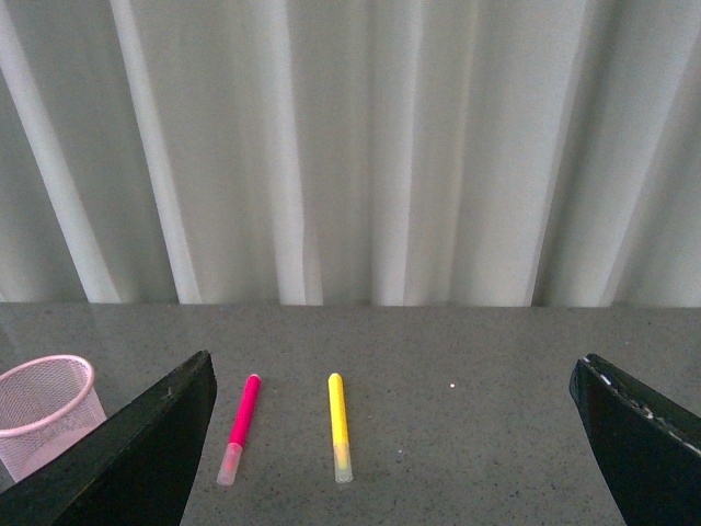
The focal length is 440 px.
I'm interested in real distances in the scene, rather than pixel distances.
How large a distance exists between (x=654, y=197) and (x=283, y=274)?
1.717ft

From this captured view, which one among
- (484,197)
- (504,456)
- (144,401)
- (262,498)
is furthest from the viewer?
(484,197)

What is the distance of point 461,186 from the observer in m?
0.605

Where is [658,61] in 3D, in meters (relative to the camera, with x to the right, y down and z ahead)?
(0.341, -0.229, 0.478)

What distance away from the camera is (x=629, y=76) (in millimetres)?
504

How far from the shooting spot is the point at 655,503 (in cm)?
7.6

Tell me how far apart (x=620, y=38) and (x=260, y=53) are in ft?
1.367

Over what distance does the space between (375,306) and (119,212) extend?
15.54 inches

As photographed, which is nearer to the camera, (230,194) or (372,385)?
(372,385)

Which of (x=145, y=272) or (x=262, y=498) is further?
(x=145, y=272)

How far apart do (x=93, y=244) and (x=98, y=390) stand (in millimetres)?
212

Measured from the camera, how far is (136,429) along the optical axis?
72 mm

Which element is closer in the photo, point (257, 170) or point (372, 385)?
point (372, 385)

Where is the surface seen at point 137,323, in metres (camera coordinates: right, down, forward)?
(-0.304, 0.079, 0.618)

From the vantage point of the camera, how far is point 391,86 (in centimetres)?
51.2

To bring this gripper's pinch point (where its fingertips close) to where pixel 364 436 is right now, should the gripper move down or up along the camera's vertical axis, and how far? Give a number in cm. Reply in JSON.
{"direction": "down", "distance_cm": 14.8}

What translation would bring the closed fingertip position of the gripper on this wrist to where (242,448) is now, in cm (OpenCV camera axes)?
(-11.4, 15.5, 32.6)

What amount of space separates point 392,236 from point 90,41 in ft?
1.439

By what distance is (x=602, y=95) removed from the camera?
1.737 ft

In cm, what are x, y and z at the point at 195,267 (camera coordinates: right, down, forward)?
(-22.3, -0.1, 62.6)

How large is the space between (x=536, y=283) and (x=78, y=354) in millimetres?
655

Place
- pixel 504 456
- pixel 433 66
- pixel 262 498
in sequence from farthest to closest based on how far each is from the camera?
pixel 433 66 > pixel 504 456 > pixel 262 498

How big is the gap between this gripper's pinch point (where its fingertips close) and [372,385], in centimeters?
42.0

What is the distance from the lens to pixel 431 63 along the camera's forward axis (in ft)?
1.601

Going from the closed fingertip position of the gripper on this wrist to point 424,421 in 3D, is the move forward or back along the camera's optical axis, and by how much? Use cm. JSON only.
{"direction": "forward", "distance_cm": 35.6}

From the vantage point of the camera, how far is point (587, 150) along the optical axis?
1.852ft

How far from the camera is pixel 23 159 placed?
589 mm
